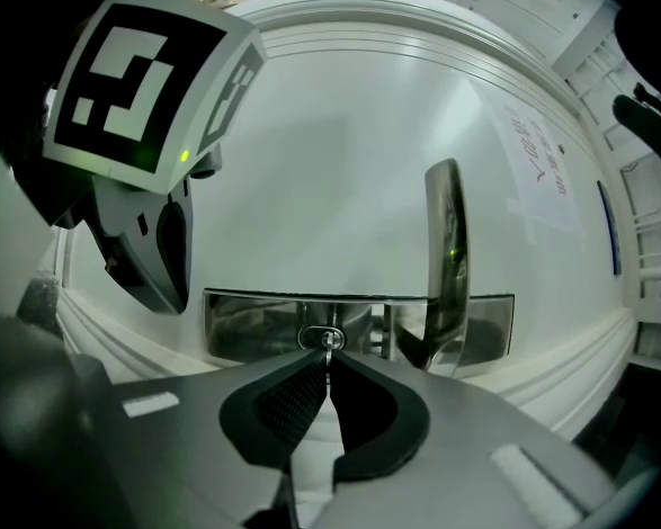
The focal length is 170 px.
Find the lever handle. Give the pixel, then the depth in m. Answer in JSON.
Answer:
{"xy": [446, 252], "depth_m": 0.081}

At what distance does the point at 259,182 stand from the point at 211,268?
10.3 cm

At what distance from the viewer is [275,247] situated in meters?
0.15

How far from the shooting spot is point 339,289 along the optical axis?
0.15 meters

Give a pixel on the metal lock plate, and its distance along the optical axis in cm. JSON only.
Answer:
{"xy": [250, 320], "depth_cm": 14.0}

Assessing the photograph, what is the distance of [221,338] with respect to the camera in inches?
5.68

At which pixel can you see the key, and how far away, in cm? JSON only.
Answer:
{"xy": [331, 341], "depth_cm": 13.0}

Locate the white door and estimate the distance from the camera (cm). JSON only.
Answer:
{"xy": [339, 162], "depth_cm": 15.8}

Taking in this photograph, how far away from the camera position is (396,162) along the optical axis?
15.4cm

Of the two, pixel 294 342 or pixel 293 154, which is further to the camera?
pixel 293 154

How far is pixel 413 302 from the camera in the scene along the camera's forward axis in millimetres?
135

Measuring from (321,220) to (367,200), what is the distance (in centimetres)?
4.7

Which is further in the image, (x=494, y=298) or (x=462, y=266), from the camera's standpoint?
(x=494, y=298)

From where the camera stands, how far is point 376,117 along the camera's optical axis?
162 millimetres

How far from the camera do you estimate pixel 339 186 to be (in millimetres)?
156

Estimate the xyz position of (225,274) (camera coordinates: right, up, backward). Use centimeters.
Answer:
(-10.6, -0.9, -15.7)

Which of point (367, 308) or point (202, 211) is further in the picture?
point (202, 211)

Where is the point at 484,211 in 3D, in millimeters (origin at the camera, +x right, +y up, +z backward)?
(167, 59, -141)

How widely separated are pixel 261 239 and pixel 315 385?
131 millimetres

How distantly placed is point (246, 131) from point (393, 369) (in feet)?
0.94

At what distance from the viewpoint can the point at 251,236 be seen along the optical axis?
158 mm
